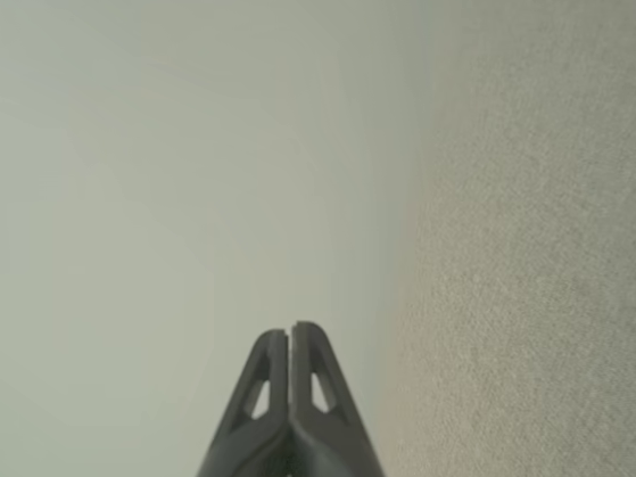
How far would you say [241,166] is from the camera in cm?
73.4

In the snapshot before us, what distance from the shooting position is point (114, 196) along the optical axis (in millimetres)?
730

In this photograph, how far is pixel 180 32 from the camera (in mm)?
671

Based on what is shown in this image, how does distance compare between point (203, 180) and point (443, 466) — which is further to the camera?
point (203, 180)

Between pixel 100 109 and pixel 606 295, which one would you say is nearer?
pixel 606 295

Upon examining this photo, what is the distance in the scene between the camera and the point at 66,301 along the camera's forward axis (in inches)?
30.38

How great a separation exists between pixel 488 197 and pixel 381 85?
0.467m

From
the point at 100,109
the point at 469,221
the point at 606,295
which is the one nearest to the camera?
the point at 606,295

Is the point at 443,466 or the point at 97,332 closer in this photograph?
the point at 443,466

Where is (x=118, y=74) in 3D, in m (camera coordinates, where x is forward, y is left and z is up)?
(0.680, 0.239, 0.195)

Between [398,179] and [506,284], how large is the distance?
0.515 metres

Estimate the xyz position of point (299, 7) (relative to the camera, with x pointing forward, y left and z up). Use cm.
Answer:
(67.7, 2.3, 26.5)

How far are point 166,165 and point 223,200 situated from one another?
0.085 meters

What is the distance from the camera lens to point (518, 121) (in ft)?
0.851

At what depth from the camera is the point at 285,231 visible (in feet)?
2.536

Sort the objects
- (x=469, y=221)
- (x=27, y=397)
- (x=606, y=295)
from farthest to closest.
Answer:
1. (x=27, y=397)
2. (x=469, y=221)
3. (x=606, y=295)

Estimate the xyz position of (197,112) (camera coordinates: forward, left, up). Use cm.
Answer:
(70.5, 15.1, 15.5)

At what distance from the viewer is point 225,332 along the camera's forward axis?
2.688 feet

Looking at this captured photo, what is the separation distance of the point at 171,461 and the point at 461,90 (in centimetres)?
79.4

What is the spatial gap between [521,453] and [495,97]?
166 mm

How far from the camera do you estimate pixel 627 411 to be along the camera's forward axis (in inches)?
6.92

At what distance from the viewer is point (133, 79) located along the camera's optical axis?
2.242 ft
